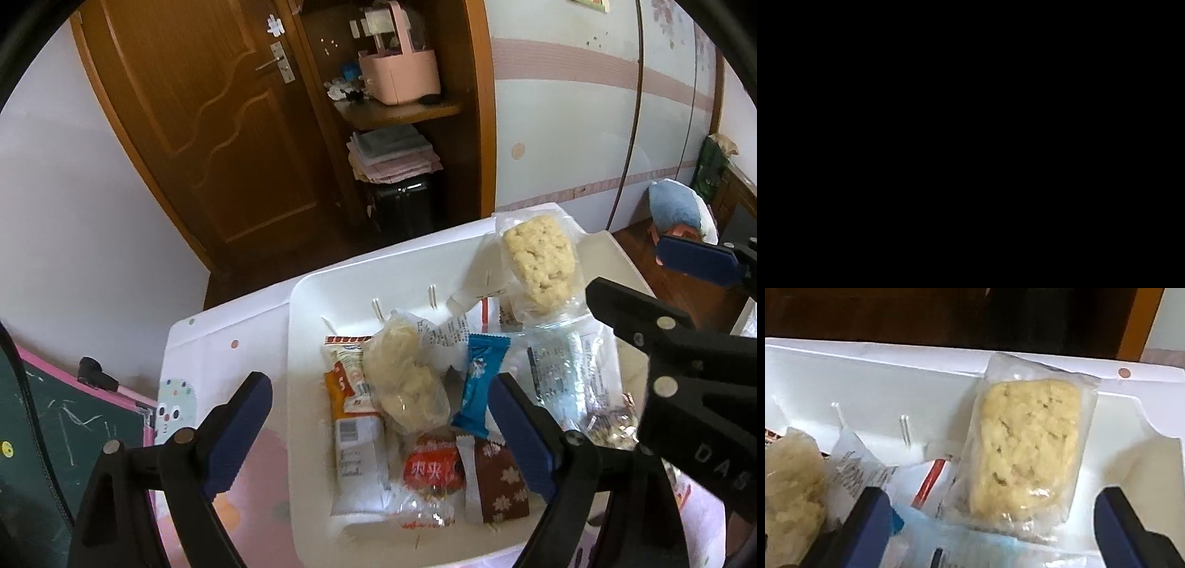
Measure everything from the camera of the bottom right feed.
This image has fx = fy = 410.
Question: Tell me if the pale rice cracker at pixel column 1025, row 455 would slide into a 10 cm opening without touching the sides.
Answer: Yes.

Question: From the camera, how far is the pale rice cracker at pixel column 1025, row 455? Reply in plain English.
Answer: The camera is separated from the pale rice cracker at pixel column 1025, row 455 by 8.5 in.

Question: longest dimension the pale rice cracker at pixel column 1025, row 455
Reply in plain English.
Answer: The physical length of the pale rice cracker at pixel column 1025, row 455 comes to roughly 3.8 in.

